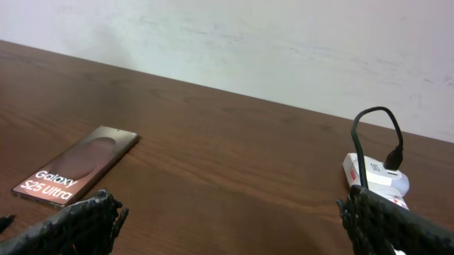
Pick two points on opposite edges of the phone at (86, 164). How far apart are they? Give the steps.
Actual span ≈ 15.7 cm
Edges: (34, 201), (133, 132)
Span in the image = sqrt((133 - 34)^2 + (201 - 132)^2) = 121 px
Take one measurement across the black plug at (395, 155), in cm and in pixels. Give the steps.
Actual span ≈ 3.4 cm
Edges: (389, 169), (400, 146)
Span in the image = sqrt((400 - 389)^2 + (169 - 146)^2) = 25 px
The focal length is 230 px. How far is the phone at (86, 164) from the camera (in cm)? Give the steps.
Depth = focal length * actual span / span in the image = 230 * 15.7 / 121 = 29.8 cm
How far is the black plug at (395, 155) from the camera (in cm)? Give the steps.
Depth = focal length * actual span / span in the image = 230 * 3.4 / 25 = 31.3 cm
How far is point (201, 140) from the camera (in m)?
0.408
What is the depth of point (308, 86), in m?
0.560
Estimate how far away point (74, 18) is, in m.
0.635
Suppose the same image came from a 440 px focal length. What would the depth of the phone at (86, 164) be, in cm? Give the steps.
Depth = focal length * actual span / span in the image = 440 * 15.7 / 121 = 57.1 cm
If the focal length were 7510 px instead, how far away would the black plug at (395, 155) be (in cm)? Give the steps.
Depth = focal length * actual span / span in the image = 7510 * 3.4 / 25 = 1021.4 cm
